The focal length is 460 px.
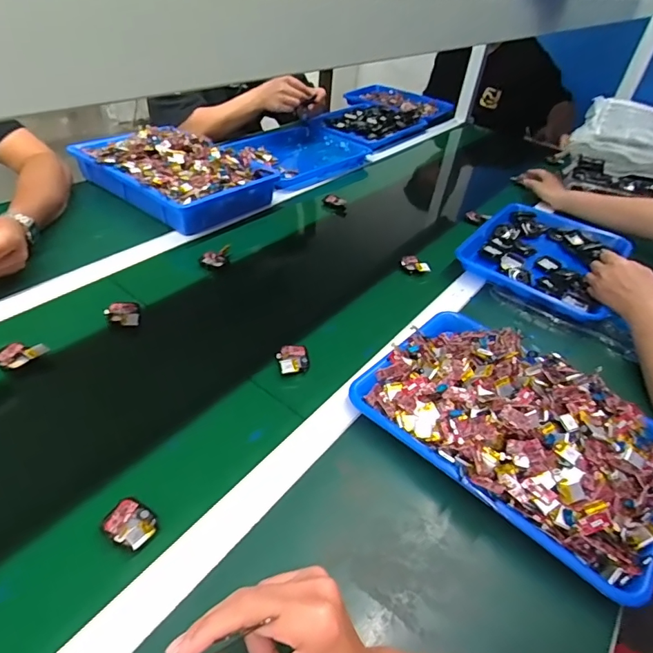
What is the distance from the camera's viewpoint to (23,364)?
54.0 cm

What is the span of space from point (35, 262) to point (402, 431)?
0.593 meters

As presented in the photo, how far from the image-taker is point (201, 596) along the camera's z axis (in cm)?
37.8

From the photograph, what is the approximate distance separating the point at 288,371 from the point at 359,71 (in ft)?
6.775

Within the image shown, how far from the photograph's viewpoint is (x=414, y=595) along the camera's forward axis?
0.396 m

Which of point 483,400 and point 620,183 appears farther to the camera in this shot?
point 620,183

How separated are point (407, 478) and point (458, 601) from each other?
117mm

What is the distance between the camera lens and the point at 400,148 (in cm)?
127.0

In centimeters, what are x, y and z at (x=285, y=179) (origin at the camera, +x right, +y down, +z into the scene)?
(-9.1, -32.6, 101.4)

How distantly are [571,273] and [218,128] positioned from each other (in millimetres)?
892

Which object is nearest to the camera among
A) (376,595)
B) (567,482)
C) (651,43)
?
(376,595)

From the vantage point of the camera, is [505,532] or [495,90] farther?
[495,90]

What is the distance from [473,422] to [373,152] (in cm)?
90.2

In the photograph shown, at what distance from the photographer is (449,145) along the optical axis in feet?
5.353

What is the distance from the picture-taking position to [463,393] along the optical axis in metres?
0.526

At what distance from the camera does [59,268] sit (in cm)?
69.0

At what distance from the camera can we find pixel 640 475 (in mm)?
453

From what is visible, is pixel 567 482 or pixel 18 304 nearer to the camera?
pixel 567 482

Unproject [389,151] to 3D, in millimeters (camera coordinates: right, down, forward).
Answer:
(169, -468, 1220)

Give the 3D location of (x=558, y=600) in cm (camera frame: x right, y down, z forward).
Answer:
(20.3, 23.9, 39.9)

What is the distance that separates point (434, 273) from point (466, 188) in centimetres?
157.8

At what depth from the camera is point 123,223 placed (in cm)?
82.3

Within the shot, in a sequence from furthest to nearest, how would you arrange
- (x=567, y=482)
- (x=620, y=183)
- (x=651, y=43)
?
(x=651, y=43), (x=620, y=183), (x=567, y=482)
